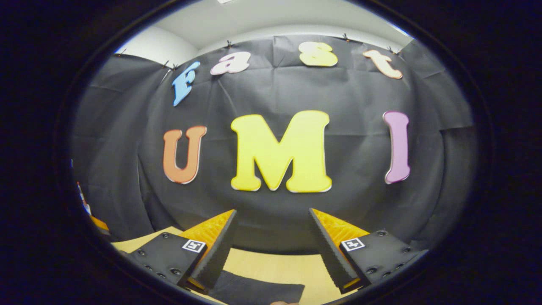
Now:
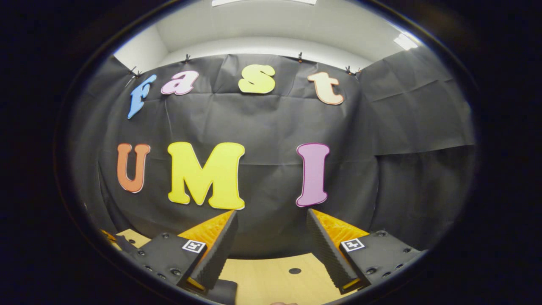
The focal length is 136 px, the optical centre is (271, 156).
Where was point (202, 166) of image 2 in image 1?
[279, 140]
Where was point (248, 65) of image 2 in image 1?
[302, 42]
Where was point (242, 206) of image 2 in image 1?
[328, 187]
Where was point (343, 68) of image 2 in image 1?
[386, 48]
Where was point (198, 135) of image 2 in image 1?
[270, 106]
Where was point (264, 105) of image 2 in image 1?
[334, 77]
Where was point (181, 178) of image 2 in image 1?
[250, 158]
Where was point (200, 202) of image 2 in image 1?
[274, 186]
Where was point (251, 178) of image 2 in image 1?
[338, 151]
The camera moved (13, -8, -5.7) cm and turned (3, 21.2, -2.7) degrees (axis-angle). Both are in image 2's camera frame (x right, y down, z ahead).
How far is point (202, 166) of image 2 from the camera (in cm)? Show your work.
In image 1: (279, 140)
Lens distortion: too large to triangulate
Estimated depth ≈ 45.9 cm
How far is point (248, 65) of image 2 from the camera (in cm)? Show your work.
In image 1: (302, 42)
Lens distortion: too large to triangulate
Estimated depth ≈ 57.0 cm
